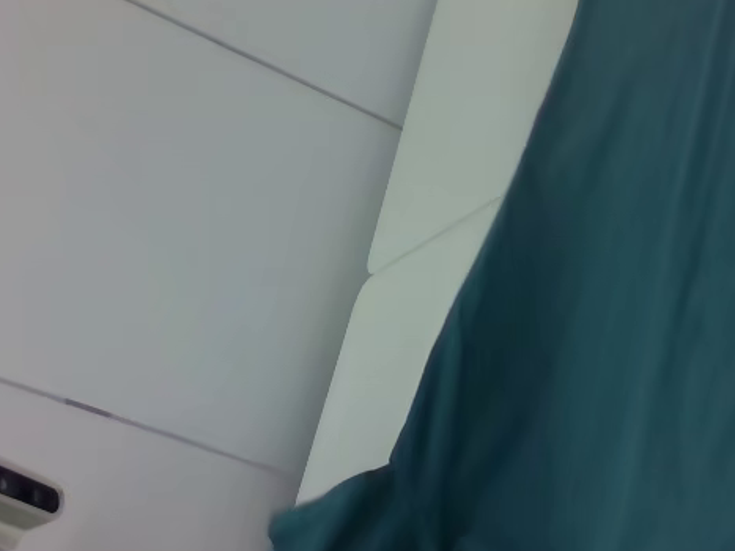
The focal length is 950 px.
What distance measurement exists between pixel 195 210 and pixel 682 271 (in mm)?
620

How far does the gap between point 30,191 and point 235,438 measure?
320 mm

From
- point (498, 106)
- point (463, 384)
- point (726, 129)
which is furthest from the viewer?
point (498, 106)

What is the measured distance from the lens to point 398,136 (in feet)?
3.503

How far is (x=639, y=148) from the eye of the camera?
0.541m

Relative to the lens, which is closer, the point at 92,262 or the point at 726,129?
the point at 726,129

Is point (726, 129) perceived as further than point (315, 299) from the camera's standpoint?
No

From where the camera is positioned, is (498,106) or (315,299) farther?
(315,299)

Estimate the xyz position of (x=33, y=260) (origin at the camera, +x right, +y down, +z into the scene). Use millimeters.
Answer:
(-323, -14, 924)

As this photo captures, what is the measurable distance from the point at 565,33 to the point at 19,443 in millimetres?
619

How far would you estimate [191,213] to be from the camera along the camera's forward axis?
0.982 meters

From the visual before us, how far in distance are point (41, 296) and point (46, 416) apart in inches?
4.54

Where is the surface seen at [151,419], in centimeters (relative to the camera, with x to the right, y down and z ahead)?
(-21.6, 14.5, 95.7)

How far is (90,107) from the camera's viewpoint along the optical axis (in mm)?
951

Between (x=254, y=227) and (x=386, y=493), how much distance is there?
19.16 inches

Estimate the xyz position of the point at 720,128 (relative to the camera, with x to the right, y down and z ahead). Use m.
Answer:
(0.174, -0.073, 0.477)

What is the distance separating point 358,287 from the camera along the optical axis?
1.042 m

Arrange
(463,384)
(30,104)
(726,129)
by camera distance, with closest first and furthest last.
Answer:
(726,129), (463,384), (30,104)

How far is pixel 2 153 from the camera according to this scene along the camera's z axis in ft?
3.016

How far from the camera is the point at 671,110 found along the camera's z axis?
1.723ft

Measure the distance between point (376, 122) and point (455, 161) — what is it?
253mm

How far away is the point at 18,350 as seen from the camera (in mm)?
914

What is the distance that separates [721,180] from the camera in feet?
1.513
